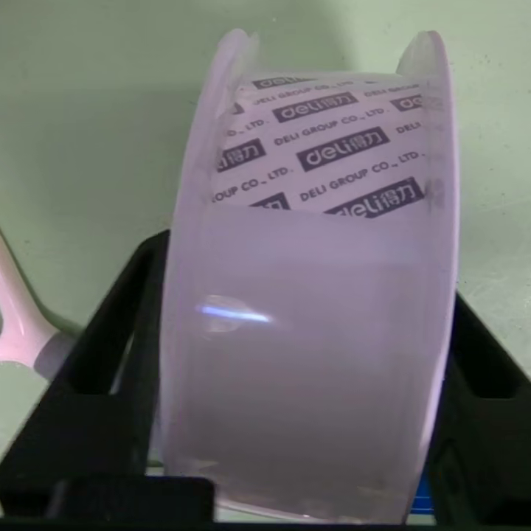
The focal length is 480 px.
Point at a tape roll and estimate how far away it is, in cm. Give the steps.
Pixel: (312, 262)
Endpoints: (167, 260), (454, 282)
Size in pixels = √((454 − 167)² + (282 − 260)²) = 288 px
Real size ≈ 4.4 cm
Depth = focal length × real size ÷ size in pixels = 480 × 4.4 ÷ 288 = 7.3 cm
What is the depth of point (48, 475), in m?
0.068
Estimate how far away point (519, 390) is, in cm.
8.4
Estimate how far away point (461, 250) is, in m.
0.152
